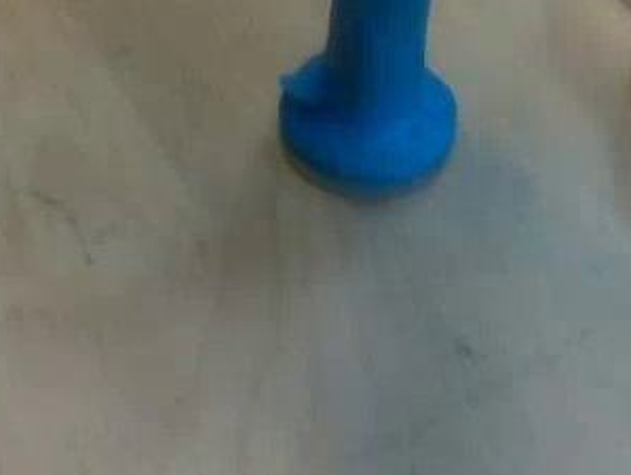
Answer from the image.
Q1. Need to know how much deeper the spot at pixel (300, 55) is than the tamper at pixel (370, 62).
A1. 58 millimetres

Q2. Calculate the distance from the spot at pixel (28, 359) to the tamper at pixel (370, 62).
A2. 114 millimetres

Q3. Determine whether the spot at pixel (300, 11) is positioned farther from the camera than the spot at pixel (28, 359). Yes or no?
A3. Yes

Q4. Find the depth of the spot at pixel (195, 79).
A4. 381 millimetres

